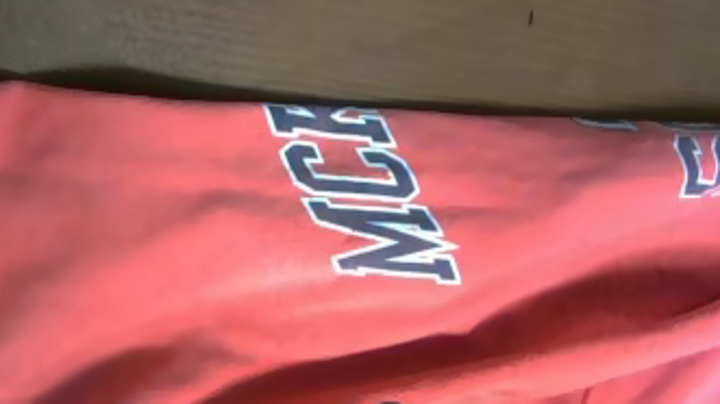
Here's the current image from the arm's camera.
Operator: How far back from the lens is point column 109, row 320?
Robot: The camera is 0.206 metres from point column 109, row 320.
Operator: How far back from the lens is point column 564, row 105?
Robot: The camera is 0.291 metres from point column 564, row 105.
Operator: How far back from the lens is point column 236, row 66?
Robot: The camera is 0.219 metres from point column 236, row 66.
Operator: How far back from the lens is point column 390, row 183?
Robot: The camera is 0.238 metres from point column 390, row 183.
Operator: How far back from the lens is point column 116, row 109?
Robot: The camera is 0.195 metres from point column 116, row 109.
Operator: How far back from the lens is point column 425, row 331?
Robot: The camera is 0.256 metres from point column 425, row 331.
